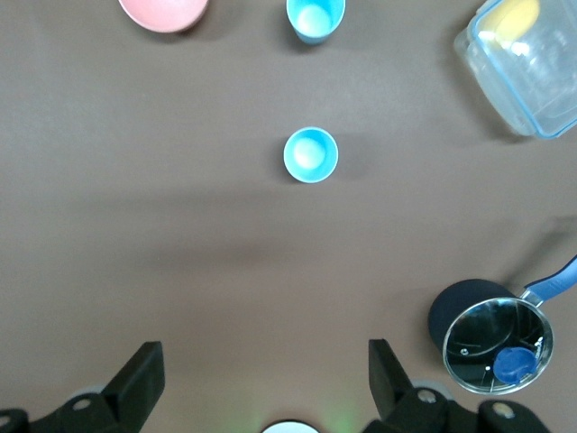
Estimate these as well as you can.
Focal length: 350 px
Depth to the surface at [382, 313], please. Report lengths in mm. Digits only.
633
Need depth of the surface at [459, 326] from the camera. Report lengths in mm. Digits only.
554
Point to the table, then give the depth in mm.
[263, 361], 664 mm
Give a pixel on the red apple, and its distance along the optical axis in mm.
Can't see any red apple
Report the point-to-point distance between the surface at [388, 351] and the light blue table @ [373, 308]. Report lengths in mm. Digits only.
Light blue table not visible
